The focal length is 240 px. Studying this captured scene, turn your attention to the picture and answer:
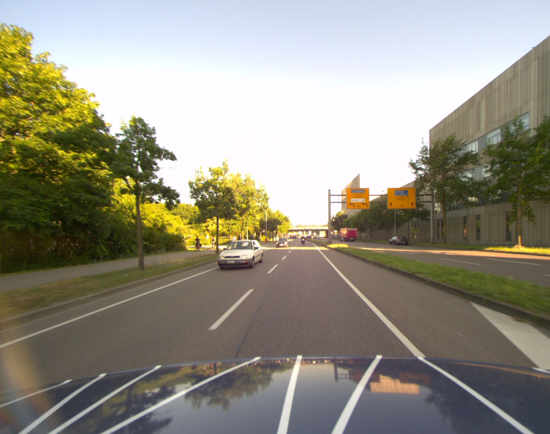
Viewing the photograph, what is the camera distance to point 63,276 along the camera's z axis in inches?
419

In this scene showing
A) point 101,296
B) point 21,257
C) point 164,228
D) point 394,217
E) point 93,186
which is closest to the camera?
point 101,296

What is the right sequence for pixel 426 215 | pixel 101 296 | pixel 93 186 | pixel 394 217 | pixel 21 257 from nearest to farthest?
1. pixel 101 296
2. pixel 93 186
3. pixel 21 257
4. pixel 426 215
5. pixel 394 217

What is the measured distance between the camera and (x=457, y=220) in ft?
115

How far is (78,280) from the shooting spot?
9695 millimetres

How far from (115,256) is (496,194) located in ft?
118

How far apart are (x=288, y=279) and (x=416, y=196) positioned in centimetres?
3765

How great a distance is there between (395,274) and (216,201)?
49.7 feet

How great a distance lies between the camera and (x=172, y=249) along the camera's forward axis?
29.1m

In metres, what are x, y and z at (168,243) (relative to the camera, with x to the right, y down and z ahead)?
(-12.15, 3.27, 28.78)

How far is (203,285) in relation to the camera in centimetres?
852

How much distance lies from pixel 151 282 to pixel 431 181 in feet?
116

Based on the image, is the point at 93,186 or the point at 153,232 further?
the point at 153,232

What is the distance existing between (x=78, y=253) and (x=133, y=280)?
614 inches

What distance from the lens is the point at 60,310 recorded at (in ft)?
19.1

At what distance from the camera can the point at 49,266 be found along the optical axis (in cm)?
1576

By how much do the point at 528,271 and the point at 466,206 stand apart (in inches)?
935

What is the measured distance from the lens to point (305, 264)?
13.3 m

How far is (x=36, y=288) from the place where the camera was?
8501mm

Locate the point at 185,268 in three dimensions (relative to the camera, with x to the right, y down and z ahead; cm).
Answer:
(-440, 263, 1224)

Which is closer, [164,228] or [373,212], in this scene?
[164,228]

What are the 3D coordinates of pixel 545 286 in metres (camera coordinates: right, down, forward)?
(8.24, 2.09, 6.11)

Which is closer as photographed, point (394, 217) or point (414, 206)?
point (414, 206)
